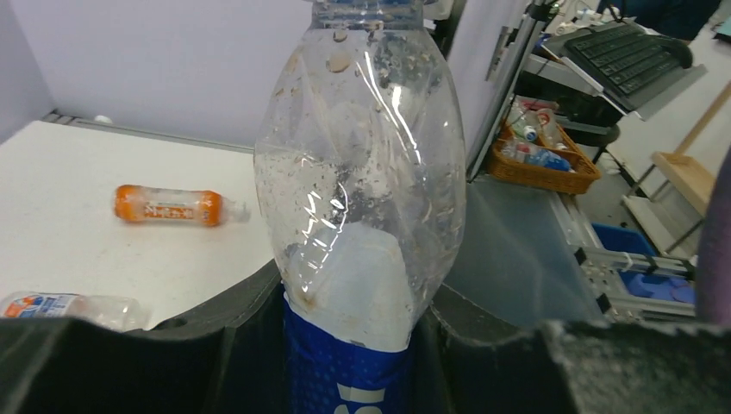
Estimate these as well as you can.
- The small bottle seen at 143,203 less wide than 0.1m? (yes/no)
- Yes.
